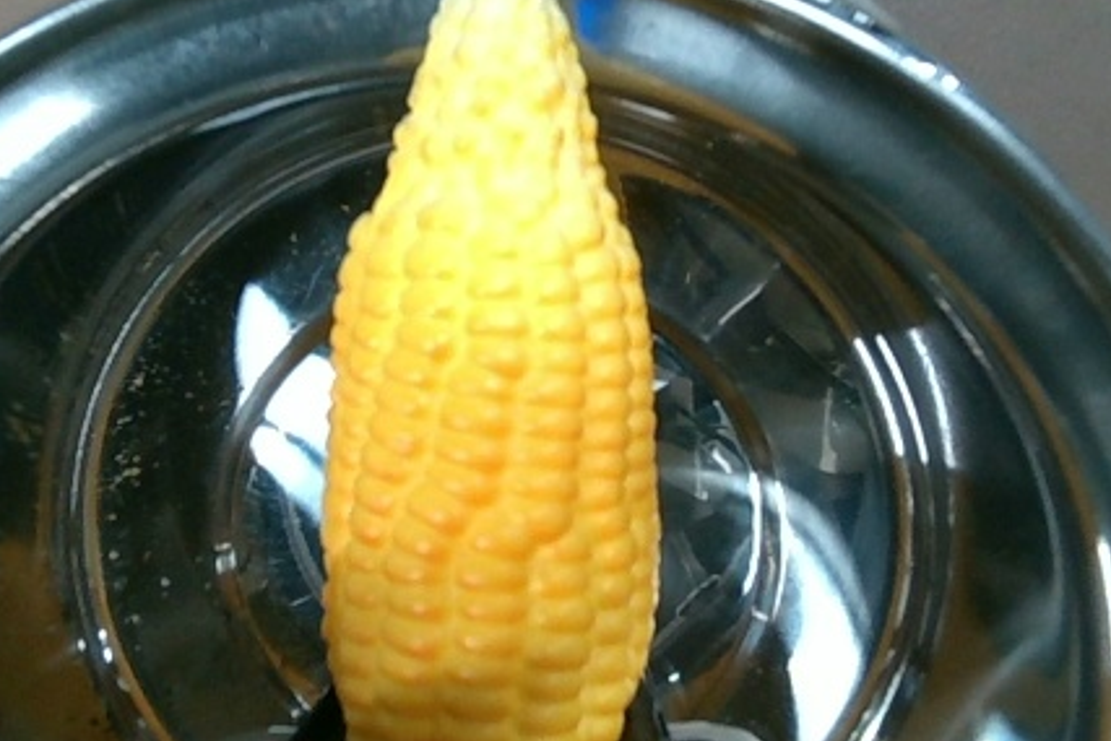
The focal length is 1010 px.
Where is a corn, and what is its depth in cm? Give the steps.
Pixel: (493, 479)
Edge pixels: (331, 436), (651, 436)
Size in pixels = 651 - 331 = 320 px
True size ≈ 3.9 cm
Depth = focal length · true size / size in pixels = 1010 · 3.9 / 320 = 12.3 cm
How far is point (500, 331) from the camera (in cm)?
11.4
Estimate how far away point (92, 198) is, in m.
0.148
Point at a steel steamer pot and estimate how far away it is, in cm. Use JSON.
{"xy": [29, 367], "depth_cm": 16.7}
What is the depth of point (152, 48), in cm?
12.9
